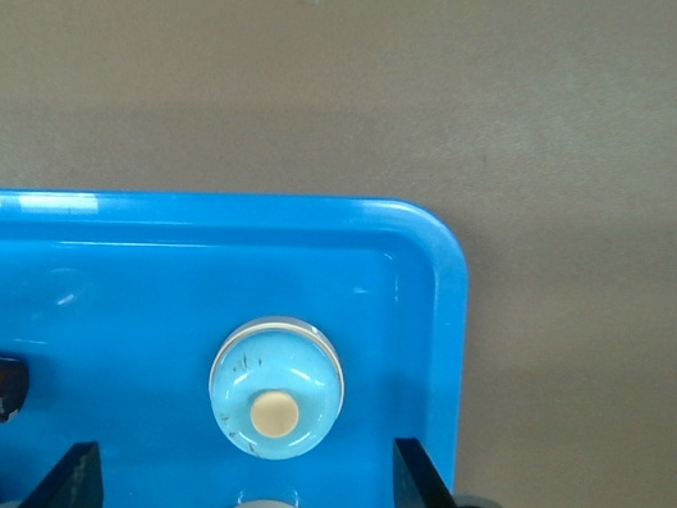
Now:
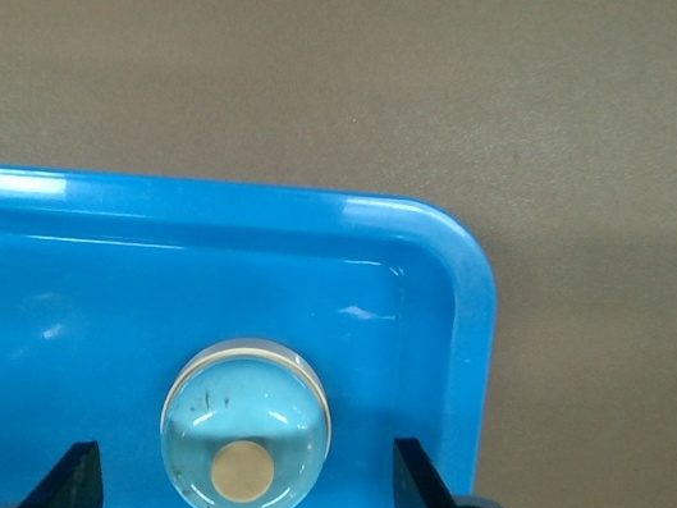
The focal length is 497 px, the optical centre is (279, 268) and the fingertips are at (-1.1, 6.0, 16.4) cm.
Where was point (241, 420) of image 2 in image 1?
[272, 376]
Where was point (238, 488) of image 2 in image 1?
[272, 426]
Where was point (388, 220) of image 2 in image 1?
[379, 217]
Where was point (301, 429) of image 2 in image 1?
[319, 384]
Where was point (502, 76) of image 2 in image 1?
[470, 94]
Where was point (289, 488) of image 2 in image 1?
[311, 431]
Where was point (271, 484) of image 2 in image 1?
[297, 423]
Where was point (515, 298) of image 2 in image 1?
[490, 274]
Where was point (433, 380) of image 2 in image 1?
[421, 342]
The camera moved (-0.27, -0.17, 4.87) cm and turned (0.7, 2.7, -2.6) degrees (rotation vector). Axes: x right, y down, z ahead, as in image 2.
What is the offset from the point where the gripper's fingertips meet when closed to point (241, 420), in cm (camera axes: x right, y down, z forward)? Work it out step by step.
Match in image 1: (272, 376)
Lens distortion: small
Without the rotation = (272, 376) rotated by (-0.7, -2.7, 2.6) degrees = (243, 382)
Shift in y = 382 - 420 = -38 px
Pixels from centre = 382 - 268 = 114 px
Depth = (focal length · move down - pixels from centre · move ahead) / shift = (497 · (-0.17) - 114 · 4.87) / (-38) = (-84.49 - 555.18) / (-38) = -639.67 / (-38) = 16.8 cm
Right of the camera = (x - centre x) · depth / focal length = (241 - 279) · 16.8 / 497 = -1.3 cm
Down from the camera = (y - centre y) · depth / focal length = (420 - 268) · 16.8 / 497 = 5.1 cm
Offset = (right, down, depth) - fingertips = (-1.3, 5.1, 16.8) - (-1.1, 6.0, 16.4) = (-0.2, -0.9, 0.4) cm
If I closed now, would that point be between the fingertips? maybe
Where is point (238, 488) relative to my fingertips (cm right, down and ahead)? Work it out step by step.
Match in image 1: (272, 426)
Lens distortion: small
Without the rotation = (272, 426) rotated by (-0.7, -2.7, 2.6) degrees = (241, 432)
Shift in y = 432 - 488 = -56 px
Pixels from centre = 432 - 268 = 164 px
Depth = (focal length · move down - pixels from centre · move ahead) / shift = (497 · (-0.17) - 164 · 4.87) / (-56) = (-84.49 - 798.68) / (-56) = -883.17 / (-56) = 15.8 cm
Right of the camera = (x - centre x) · depth / focal length = (238 - 279) · 15.8 / 497 = -1.3 cm
Down from the camera = (y - centre y) · depth / focal length = (488 - 268) · 15.8 / 497 = 7.0 cm
Offset = (right, down, depth) - fingertips = (-1.3, 7.0, 15.8) - (-1.1, 6.0, 16.4) = (-0.2, 1.0, -0.6) cm
If I closed now, would that point be between the fingertips? yes
